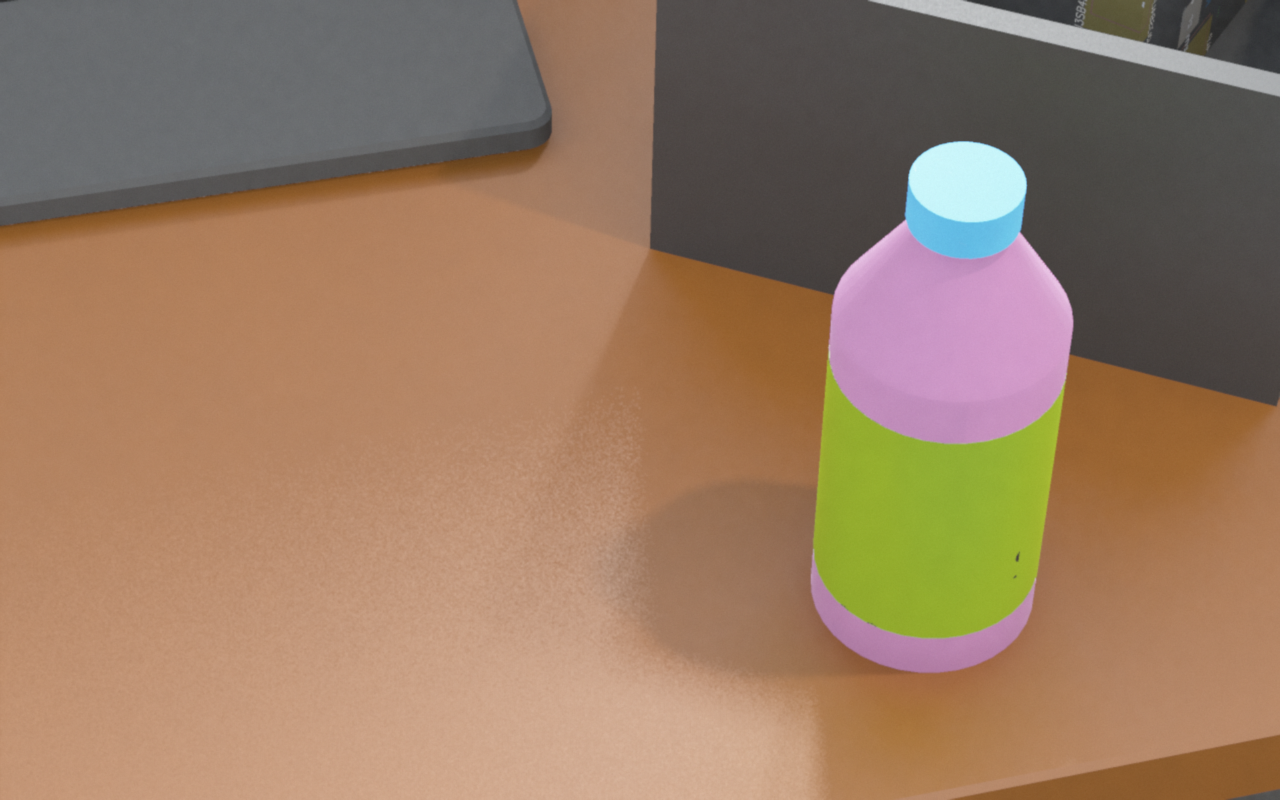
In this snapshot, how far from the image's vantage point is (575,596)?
1.049 m

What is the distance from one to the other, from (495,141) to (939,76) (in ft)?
0.570

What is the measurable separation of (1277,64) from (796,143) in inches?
7.95

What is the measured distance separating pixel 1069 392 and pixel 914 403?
6.45 inches

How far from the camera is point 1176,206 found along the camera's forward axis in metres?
1.063

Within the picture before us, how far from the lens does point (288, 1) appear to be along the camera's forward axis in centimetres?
120.8

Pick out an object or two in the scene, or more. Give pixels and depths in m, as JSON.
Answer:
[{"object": "bottle", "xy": [940, 423], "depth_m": 0.958}]

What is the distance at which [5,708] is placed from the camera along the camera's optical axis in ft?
3.336

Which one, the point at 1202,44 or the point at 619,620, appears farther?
the point at 1202,44

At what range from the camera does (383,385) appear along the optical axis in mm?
1105

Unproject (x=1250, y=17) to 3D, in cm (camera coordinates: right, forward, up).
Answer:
(20.4, 122.5, 12.8)

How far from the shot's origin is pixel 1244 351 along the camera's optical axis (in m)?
1.094

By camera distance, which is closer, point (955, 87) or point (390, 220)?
point (955, 87)

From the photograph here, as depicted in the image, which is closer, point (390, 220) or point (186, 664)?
point (186, 664)

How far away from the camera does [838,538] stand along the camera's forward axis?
101.2cm

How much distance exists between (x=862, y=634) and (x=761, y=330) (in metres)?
0.131

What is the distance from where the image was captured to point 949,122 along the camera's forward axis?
1.069m

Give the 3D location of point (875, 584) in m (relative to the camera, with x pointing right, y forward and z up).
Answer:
(0.065, 1.011, -0.051)
